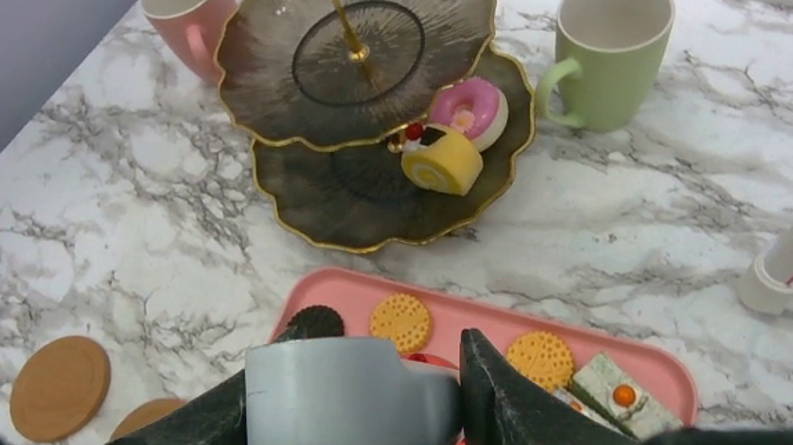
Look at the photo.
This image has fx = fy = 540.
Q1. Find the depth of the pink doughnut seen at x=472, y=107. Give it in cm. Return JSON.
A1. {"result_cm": 44.4}

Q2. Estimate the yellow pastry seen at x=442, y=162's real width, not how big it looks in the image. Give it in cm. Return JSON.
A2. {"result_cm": 6.4}

